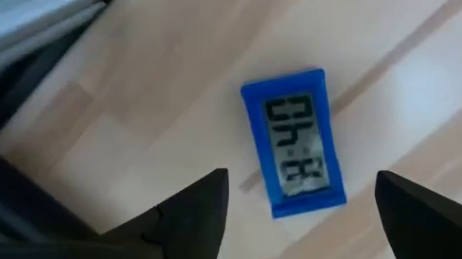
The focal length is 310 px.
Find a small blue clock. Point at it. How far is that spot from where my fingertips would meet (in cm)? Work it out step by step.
Where the fingertips would meet: pixel (304, 183), depth ≈ 10.9 cm
Small blue clock: pixel (286, 99), depth ≈ 13.3 cm
Ahead = object depth - fingertip depth = 13.3 - 10.9 = 2.4 cm
Right of the fingertips ≈ -0.5 cm
Down from the fingertips ≈ -3.2 cm
Distance = sqrt(ahead^2 + right^2 + down^2) = sqrt(2.4^2 + (-0.5)^2 + (-3.2)^2) = 4.0 cm
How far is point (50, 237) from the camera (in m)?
0.151
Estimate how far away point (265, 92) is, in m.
0.133
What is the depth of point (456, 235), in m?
0.066
